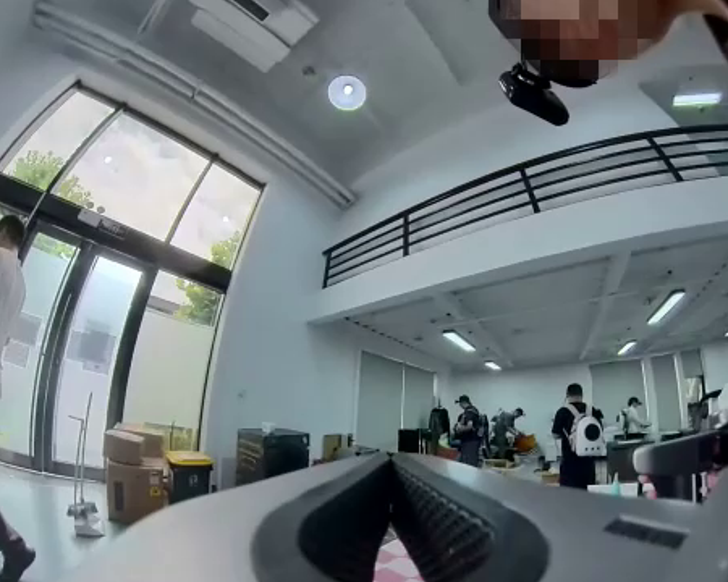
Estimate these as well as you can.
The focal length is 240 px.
point (413, 382) vs point (306, 351) farther: Point (413, 382)
distance from camera to point (219, 345): 260 cm
depth order point (562, 364) vs point (513, 227) - farther: Point (562, 364)
